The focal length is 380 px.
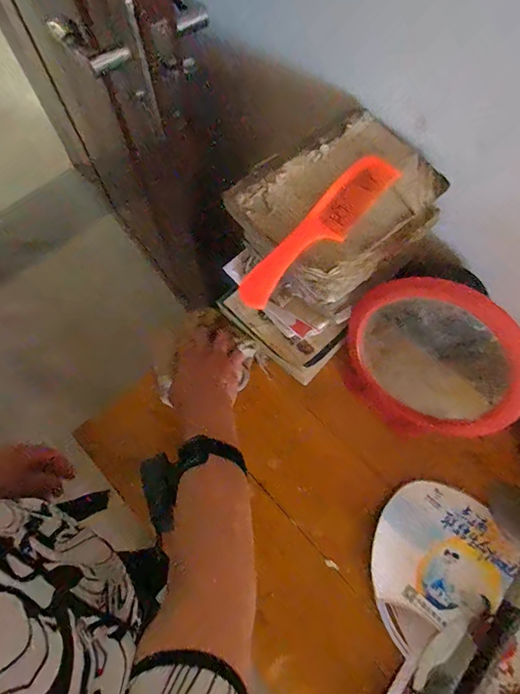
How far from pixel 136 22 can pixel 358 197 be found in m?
0.297

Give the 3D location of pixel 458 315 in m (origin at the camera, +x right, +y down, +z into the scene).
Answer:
(0.203, -0.032, 0.390)

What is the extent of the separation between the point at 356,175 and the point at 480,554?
47.6 cm

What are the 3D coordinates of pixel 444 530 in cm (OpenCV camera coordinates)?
(23.3, 23.2, 48.3)

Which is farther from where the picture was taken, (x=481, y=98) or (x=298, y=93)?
(x=481, y=98)

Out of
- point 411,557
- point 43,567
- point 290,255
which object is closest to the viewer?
point 43,567

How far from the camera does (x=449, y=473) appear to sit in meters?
0.499

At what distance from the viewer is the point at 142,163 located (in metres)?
0.529

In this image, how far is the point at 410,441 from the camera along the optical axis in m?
0.490

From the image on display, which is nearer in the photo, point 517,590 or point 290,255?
point 290,255

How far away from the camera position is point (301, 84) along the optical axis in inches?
19.91

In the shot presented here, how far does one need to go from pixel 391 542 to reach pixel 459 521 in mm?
96

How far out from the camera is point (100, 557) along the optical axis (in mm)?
345

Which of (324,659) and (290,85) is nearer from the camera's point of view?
(324,659)

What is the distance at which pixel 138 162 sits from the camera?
0.526m

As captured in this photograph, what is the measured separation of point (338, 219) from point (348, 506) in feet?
1.161

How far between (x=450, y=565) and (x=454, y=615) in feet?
0.169

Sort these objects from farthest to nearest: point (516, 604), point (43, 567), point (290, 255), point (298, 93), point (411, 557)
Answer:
point (298, 93) → point (411, 557) → point (516, 604) → point (290, 255) → point (43, 567)

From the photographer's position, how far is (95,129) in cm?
47.9

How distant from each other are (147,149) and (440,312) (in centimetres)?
42.9

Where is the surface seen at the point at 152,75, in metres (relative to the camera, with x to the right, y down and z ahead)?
(-0.128, -0.324, 0.455)

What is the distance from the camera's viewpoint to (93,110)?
464 millimetres

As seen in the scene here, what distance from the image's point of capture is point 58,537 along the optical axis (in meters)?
0.330
